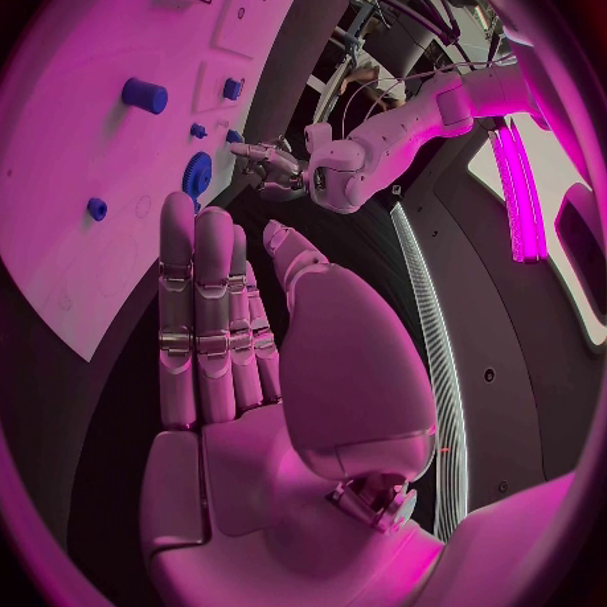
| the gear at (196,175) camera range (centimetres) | 19.9 |
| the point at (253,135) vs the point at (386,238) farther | point at (386,238) |
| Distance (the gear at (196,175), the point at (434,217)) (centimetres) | 269.2 |
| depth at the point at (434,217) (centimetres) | 192.2 |
